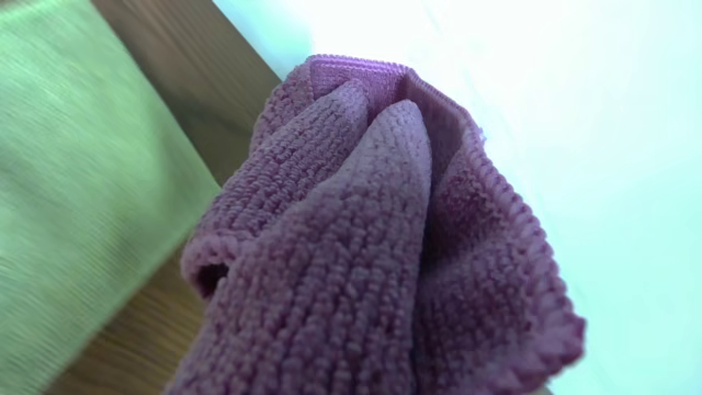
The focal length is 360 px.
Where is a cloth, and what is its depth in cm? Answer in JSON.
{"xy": [369, 263], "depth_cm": 6.3}
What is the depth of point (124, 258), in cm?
17.8
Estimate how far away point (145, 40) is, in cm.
25.1
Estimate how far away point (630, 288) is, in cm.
44.2
